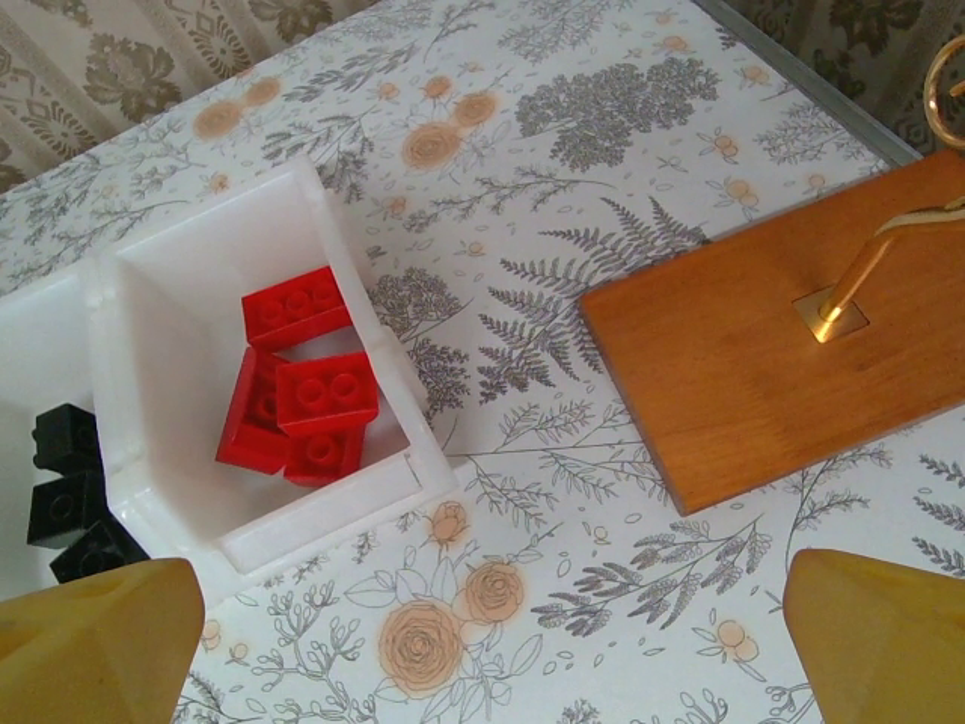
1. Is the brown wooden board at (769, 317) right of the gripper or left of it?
Right.
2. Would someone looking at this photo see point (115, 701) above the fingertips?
No.
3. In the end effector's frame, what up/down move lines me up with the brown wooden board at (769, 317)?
3.0 centimeters down.
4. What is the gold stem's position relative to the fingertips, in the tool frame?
15.6 centimeters to the right; 0.2 centimeters up; 16.6 centimeters forward.
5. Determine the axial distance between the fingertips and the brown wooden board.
Approximately 19.8 centimeters.
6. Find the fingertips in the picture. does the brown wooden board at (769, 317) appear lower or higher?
Higher.
